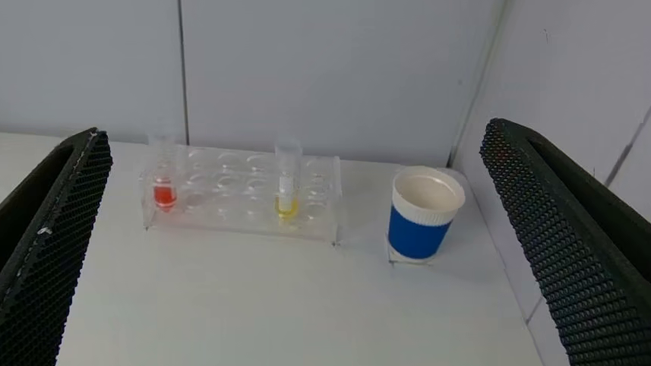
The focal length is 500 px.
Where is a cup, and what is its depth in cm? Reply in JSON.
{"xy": [428, 192], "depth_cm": 55.1}
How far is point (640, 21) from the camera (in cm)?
38.1
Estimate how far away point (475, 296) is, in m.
0.538
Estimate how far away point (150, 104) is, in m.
0.727
